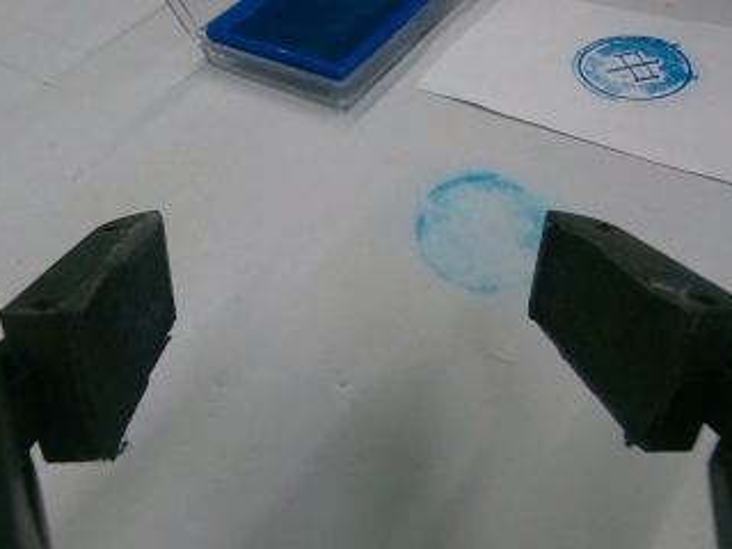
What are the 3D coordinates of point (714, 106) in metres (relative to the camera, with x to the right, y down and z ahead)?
(0.123, -0.060, 0.185)

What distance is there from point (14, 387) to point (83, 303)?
14mm

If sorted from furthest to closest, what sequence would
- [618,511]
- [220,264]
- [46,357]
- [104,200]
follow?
[104,200], [220,264], [618,511], [46,357]

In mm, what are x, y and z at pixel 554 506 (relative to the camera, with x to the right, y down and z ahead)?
(43, 53, 117)

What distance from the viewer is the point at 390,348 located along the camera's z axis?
143 mm

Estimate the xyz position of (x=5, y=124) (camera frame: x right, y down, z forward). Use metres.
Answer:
(-0.178, -0.074, 0.231)

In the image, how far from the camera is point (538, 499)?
0.118m

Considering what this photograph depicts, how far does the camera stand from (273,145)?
0.653ft

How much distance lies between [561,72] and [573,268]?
143 millimetres

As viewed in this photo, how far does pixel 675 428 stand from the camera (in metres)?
0.078

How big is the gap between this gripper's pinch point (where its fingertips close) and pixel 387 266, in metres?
0.053

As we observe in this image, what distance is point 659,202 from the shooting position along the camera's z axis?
0.538ft

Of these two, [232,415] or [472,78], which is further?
[472,78]

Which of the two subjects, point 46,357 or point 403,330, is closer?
point 46,357

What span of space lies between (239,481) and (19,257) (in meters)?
0.127

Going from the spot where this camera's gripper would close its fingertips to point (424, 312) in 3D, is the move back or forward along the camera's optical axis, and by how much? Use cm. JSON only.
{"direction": "forward", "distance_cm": 4.1}

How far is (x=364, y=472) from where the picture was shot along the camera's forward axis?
0.408 ft

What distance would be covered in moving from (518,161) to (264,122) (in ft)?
0.340

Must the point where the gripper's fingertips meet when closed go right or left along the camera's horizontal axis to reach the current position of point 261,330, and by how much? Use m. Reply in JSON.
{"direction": "left", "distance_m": 0.028}

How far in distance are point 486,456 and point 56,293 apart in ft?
0.334

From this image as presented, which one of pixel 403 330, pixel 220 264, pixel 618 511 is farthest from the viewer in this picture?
pixel 220 264

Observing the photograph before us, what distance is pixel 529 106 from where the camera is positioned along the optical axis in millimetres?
195

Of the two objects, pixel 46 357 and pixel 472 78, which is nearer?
pixel 46 357

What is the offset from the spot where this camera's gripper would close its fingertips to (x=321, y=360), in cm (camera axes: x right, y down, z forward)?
(-0.9, 2.9, 3.5)

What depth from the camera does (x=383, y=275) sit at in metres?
0.158

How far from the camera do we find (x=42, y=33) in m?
0.282
